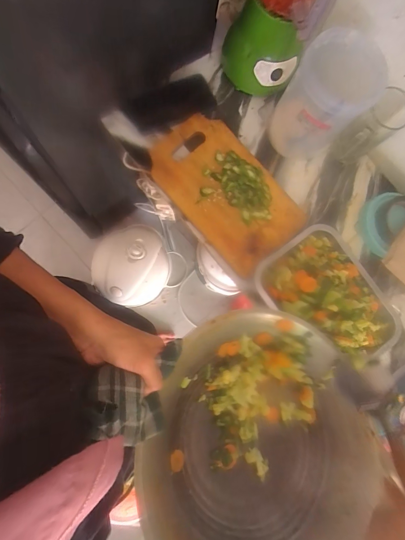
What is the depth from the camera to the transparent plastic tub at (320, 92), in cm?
51.0
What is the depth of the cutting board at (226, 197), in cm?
53.3
